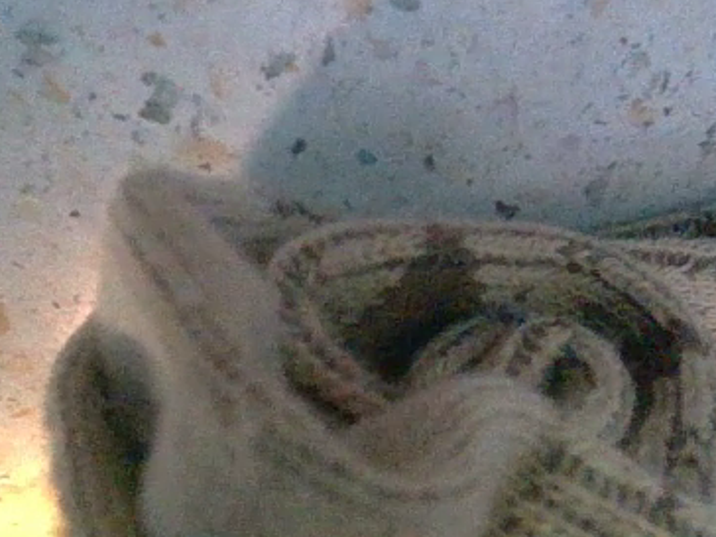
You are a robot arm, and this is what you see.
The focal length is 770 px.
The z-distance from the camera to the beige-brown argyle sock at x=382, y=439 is 5.3 cm.
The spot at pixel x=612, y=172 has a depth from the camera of 7.9 cm.
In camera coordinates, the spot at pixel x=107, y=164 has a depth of 6.0 cm.
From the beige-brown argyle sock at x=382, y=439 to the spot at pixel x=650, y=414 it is 2.8 cm.
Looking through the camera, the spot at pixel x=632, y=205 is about 8.3 cm away.
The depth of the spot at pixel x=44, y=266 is 6.3 cm.
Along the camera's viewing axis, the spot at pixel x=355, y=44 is 6.2 cm out.
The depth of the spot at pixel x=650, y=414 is 6.8 cm.
